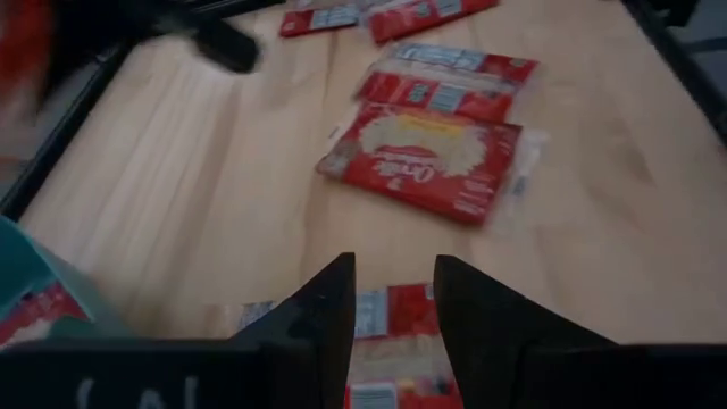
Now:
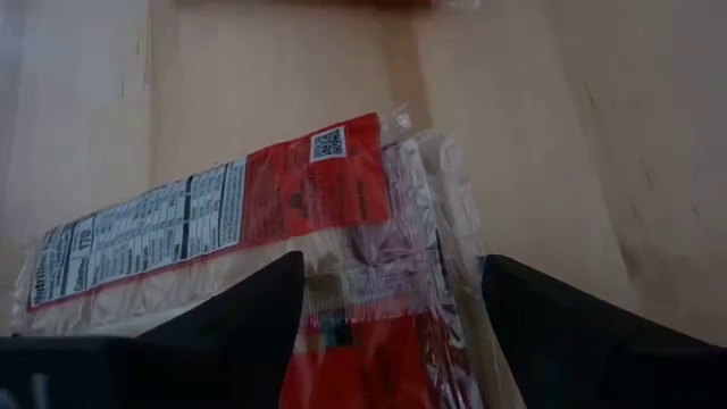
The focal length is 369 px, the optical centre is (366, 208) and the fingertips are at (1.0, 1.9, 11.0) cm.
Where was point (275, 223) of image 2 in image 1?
[409, 326]
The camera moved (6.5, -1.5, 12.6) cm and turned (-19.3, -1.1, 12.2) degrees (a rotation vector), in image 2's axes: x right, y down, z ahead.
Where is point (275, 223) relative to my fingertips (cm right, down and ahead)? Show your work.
Match in image 1: (409, 326)
Lens distortion: small
With the camera's turn undone = (409, 326) rotated by (19.3, 1.1, -12.2) degrees = (424, 187)
Shift in x = 424 − 275 = 149 px
Pixels from centre = 424 − 366 = 58 px
Depth = (focal length × move right − pixels from centre × move ahead) ÷ shift = (369 × 6.5 − 58 × 12.6) ÷ 149 = (2398.5 − 730.8) ÷ 149 = 1667.7 ÷ 149 = 11.2 cm
Right of the camera = (x − centre x) × depth ÷ focal length = (275 − 366) × 11.2 ÷ 369 = -2.8 cm
Down from the camera = (y − centre y) × depth ÷ focal length = (223 − 208) × 11.2 ÷ 369 = 0.5 cm
Offset = (right, down, depth) − fingertips = (-2.8, 0.5, 11.2) − (1.0, 1.9, 11.0) = (-3.8, -1.4, 0.2) cm
Is that point where the fingertips would close? maybe
